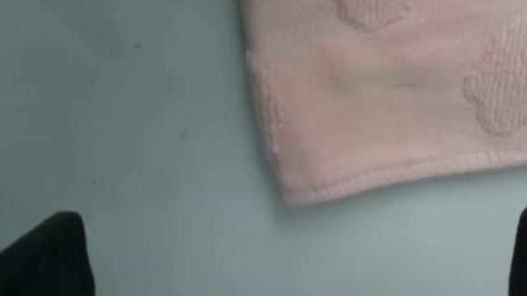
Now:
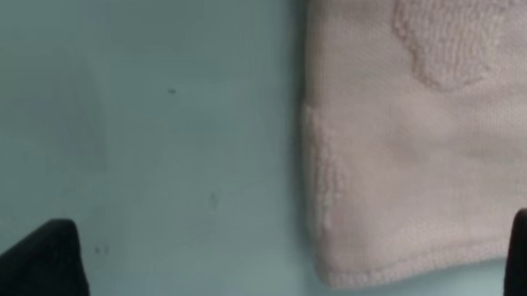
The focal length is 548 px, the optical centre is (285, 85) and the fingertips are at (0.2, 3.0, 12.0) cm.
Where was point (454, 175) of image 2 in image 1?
[388, 104]
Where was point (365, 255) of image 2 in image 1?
[311, 175]
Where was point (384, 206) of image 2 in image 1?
[325, 133]
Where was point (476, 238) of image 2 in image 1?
[415, 158]
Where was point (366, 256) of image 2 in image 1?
[313, 176]
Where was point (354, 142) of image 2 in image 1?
[290, 79]
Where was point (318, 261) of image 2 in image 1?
[276, 183]
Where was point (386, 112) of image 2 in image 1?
[318, 52]
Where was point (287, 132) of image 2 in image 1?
[236, 75]
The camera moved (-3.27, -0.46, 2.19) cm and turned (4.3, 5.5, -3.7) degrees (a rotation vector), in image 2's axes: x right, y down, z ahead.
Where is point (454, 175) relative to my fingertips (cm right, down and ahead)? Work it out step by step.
Same point in image 1: (388, 104)
Lens distortion: small
Without the rotation = (388, 104) rotated by (-4.3, -5.5, 3.7) degrees = (332, 150)
Parallax in x = 332 − 454 = -122 px
Pixels from centre = 332 − 285 = 47 px
Depth = (focal length × move right − pixels from centre × move ahead) ÷ parallax = (548 × (-3.27) − 47 × 2.19) ÷ (-122) = (-1791.96 − 102.93) ÷ (-122) = -1894.89 ÷ (-122) = 15.5 cm
Right of the camera = (x − centre x) × depth ÷ focal length = (454 − 285) × 15.5 ÷ 548 = 4.8 cm
Down from the camera = (y − centre y) × depth ÷ focal length = (175 − 85) × 15.5 ÷ 548 = 2.5 cm
Offset = (right, down, depth) − fingertips = (4.8, 2.5, 15.5) − (0.2, 3.0, 12.0) = (4.6, -0.5, 3.5) cm
Between the fingers? no
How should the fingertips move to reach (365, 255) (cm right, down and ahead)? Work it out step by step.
Same point in image 1: (311, 175)
Lens distortion: small
Without the rotation = (311, 175) rotated by (-4.3, -5.5, 3.7) degrees = (251, 218)
Parallax in x = 251 − 365 = -114 px
Pixels from centre = 251 − 285 = -34 px
Depth = (focal length × move right − pixels from centre × move ahead) ÷ parallax = (548 × (-3.27) − (-34) × 2.19) ÷ (-114) = (-1791.96 − (-74.46)) ÷ (-114) = -1717.5 ÷ (-114) = 15.1 cm
Right of the camera = (x − centre x) × depth ÷ focal length = (365 − 285) × 15.1 ÷ 548 = 2.2 cm
Down from the camera = (y − centre y) × depth ÷ focal length = (255 − 85) × 15.1 ÷ 548 = 4.7 cm
Offset = (right, down, depth) − fingertips = (2.2, 4.7, 15.1) − (0.2, 3.0, 12.0) = (2.0, 1.7, 3.1) cm
Between the fingers? no
